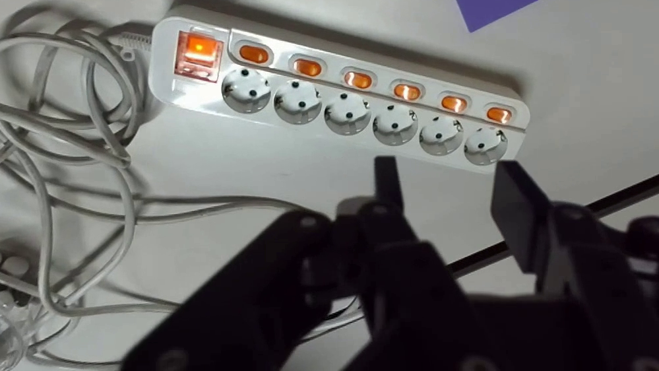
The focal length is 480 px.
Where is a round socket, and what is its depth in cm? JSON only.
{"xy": [245, 82], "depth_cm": 40.0}
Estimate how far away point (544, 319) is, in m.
0.091
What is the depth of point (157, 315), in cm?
54.3
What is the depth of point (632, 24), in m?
0.422
